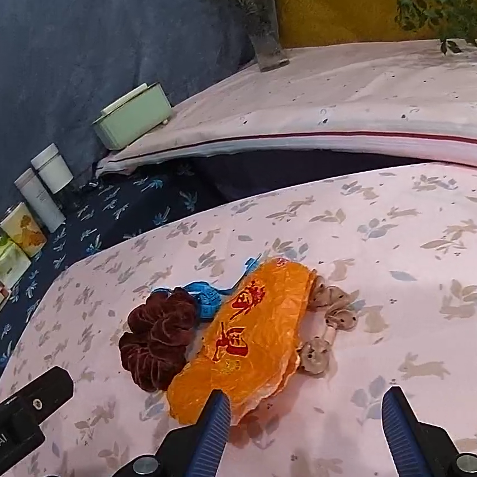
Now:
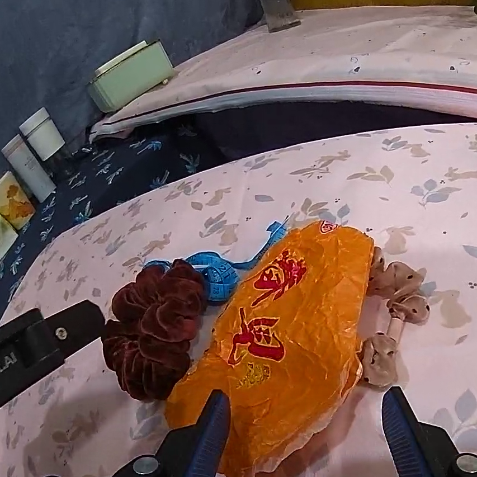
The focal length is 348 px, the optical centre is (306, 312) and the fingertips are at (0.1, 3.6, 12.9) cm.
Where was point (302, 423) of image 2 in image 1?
[255, 393]
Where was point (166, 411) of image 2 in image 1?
[167, 399]
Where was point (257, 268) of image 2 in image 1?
[234, 293]
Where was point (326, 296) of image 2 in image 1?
[275, 310]
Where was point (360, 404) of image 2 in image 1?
[302, 386]
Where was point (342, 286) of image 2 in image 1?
[285, 303]
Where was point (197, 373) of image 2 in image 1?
[190, 368]
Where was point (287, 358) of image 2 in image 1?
[250, 354]
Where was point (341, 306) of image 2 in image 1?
[284, 317]
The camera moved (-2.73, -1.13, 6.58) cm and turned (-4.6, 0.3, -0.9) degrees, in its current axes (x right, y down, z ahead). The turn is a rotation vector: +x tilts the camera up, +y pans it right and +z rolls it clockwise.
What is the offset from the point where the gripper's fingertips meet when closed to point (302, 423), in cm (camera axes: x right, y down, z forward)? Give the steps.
Same point in image 1: (255, 393)
Lens distortion: small
Corrected for the turn = (255, 393) rotated by (4.6, -0.3, 0.9) degrees = (253, 363)
Shift in y = 363 - 423 = -60 px
Pixels from centre = 363 - 312 = 51 px
Depth = (focal length * move down - pixels from centre * move ahead) / shift = (348 * (-1.13) - 51 * 6.58) / (-60) = (-393.24 - 335.58) / (-60) = -728.82 / (-60) = 12.1 cm
Right of the camera: about -0.1 cm
Down from the camera: about 4.1 cm
From the fingertips = (right, down, depth) - fingertips = (-0.1, 4.1, 12.1) - (0.1, 3.6, 12.9) = (-0.2, 0.5, -0.8) cm
Between the fingers? yes
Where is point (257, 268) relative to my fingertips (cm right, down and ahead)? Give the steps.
Same point in image 1: (234, 293)
Lens distortion: small
Corrected for the turn = (234, 293) rotated by (4.6, -0.3, 0.9) degrees = (232, 264)
Shift in x = 232 - 257 = -25 px
Pixels from centre = 232 - 306 = -74 px
Depth = (focal length * move right - pixels from centre * move ahead) / shift = (348 * (-2.73) - (-74) * 6.58) / (-25) = (-950.04 - (-486.92)) / (-25) = -463.12 / (-25) = 18.5 cm
Right of the camera = (x - centre x) * depth / focal length = (257 - 306) * 18.5 / 348 = -2.6 cm
Down from the camera = (y - centre y) * depth / focal length = (268 - 312) * 18.5 / 348 = -2.3 cm
From the fingertips = (right, down, depth) - fingertips = (-2.6, -2.3, 18.5) - (0.1, 3.6, 12.9) = (-2.7, -5.9, 5.6) cm
Between the fingers? no
